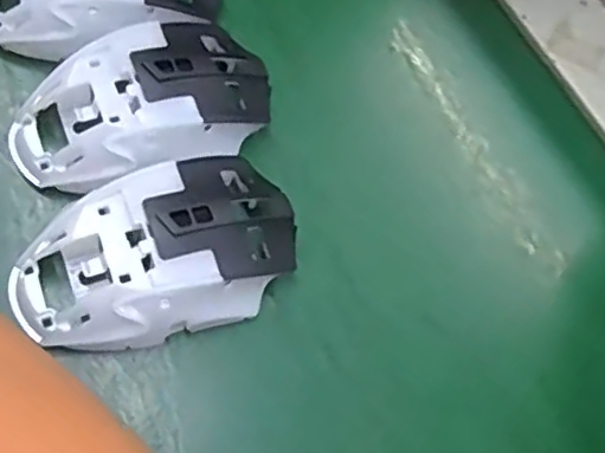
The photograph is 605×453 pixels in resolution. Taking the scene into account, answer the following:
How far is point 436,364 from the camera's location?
0.30 metres

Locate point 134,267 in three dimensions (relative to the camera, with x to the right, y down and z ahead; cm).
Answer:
(-6.2, 1.6, 25.6)

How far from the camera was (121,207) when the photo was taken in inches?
10.31

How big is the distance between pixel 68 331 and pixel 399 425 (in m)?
0.14

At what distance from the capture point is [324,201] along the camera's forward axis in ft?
1.05

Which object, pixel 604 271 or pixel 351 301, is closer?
pixel 351 301

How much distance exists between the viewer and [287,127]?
12.95 inches

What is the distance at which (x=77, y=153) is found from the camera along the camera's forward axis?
27.7 cm

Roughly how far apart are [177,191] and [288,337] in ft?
0.25

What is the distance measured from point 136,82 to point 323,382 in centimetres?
14.4

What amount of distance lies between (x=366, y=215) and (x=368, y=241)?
13 millimetres

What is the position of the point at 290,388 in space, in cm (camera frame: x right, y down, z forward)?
(-0.6, 6.4, 28.6)

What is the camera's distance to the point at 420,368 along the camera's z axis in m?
0.30

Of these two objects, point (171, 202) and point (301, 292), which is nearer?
point (171, 202)

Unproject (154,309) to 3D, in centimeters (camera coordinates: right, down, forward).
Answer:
(-5.5, 3.1, 25.8)

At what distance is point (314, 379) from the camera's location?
0.952 ft

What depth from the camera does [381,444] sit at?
28.8cm

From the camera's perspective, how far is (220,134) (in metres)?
0.30

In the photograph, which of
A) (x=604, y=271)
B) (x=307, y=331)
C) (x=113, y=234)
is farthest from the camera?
(x=604, y=271)

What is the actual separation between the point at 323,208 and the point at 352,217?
1.4cm

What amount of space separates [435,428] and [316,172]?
0.12 m

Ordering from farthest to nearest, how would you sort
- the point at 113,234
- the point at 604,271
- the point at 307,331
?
the point at 604,271 > the point at 307,331 > the point at 113,234
